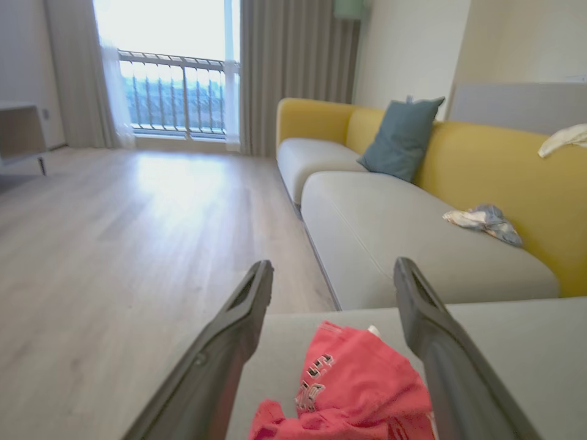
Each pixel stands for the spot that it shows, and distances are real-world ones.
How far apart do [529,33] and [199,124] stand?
10.116 ft

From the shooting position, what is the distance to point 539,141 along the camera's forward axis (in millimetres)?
933

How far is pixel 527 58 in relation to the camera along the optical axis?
1500mm

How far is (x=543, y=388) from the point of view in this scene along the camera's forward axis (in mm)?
409

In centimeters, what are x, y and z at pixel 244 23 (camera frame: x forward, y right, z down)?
(305.8, -48.2, -196.7)

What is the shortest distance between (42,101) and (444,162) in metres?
3.253

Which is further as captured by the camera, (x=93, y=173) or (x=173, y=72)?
(x=173, y=72)

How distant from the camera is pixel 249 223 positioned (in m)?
1.744

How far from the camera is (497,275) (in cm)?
71.2

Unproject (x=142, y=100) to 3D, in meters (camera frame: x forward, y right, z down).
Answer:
(3.329, -1.572, -1.252)

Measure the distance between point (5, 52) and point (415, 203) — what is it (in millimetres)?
3040

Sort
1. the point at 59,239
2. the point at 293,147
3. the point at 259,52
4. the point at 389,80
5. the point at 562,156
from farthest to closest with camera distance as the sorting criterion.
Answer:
the point at 259,52 → the point at 389,80 → the point at 293,147 → the point at 59,239 → the point at 562,156

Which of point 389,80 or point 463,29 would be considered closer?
point 463,29

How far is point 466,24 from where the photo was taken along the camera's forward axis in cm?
162.0

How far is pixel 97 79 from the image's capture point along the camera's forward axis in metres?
2.983

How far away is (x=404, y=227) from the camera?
0.909 metres

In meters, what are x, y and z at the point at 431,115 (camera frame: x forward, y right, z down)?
(1.423, 0.686, -0.518)

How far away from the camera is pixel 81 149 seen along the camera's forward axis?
10.180 feet

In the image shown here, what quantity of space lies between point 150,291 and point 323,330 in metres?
0.958

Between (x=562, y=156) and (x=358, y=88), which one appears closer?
(x=562, y=156)

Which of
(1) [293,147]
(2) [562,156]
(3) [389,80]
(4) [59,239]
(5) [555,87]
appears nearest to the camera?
(2) [562,156]

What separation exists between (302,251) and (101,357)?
0.855m

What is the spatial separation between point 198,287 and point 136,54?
3.005 meters
